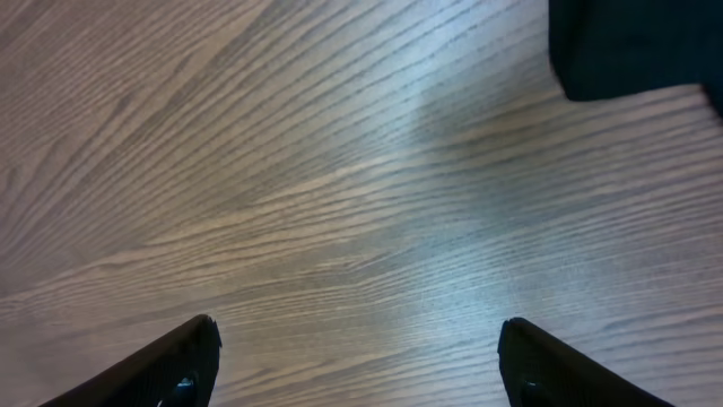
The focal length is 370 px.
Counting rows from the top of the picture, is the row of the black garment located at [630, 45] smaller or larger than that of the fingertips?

smaller

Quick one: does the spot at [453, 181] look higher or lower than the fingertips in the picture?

higher

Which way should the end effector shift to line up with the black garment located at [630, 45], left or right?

right

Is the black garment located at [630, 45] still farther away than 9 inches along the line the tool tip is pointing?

no

